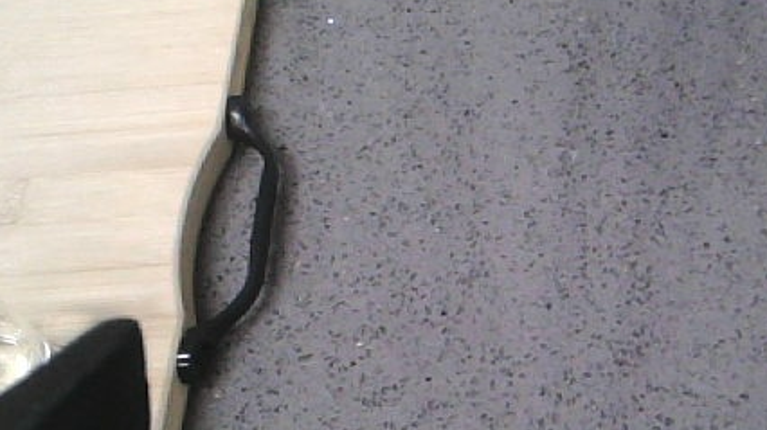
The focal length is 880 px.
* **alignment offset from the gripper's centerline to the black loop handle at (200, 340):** Left: 9cm / down: 9cm.
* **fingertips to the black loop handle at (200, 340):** 19cm.
